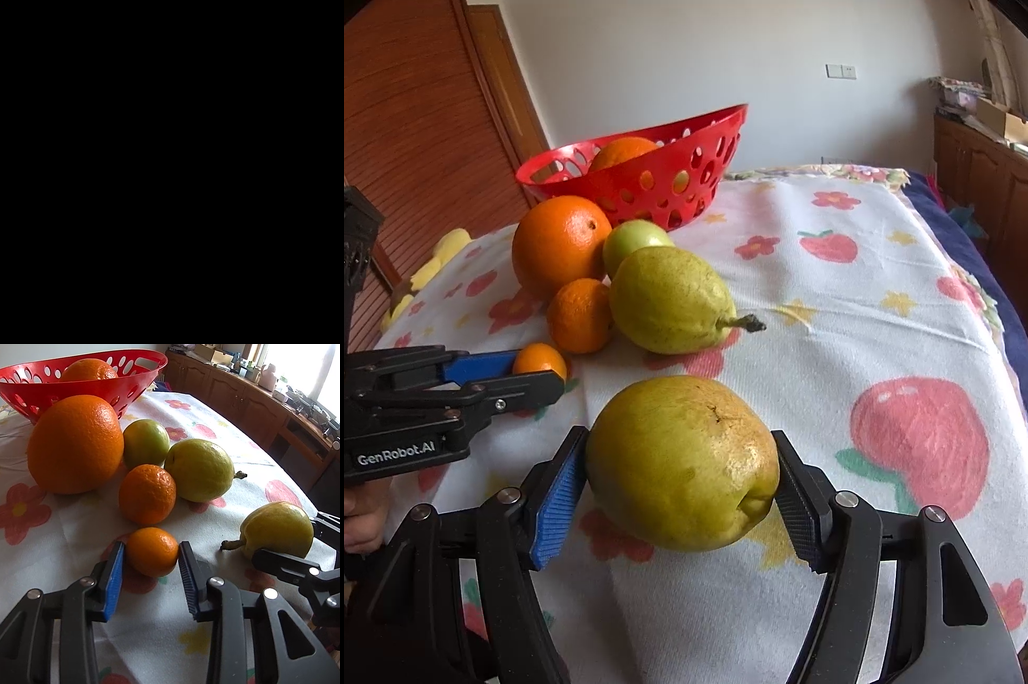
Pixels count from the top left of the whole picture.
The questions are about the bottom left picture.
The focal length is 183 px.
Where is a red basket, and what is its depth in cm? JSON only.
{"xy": [101, 388], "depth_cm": 13.7}
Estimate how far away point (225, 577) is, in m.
0.13
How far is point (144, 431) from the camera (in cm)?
15.0
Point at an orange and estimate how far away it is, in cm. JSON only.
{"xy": [89, 369], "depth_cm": 14.8}
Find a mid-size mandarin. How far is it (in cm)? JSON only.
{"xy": [147, 494], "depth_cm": 12.2}
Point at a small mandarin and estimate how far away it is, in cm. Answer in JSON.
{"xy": [152, 550], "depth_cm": 10.6}
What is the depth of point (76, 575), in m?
0.11
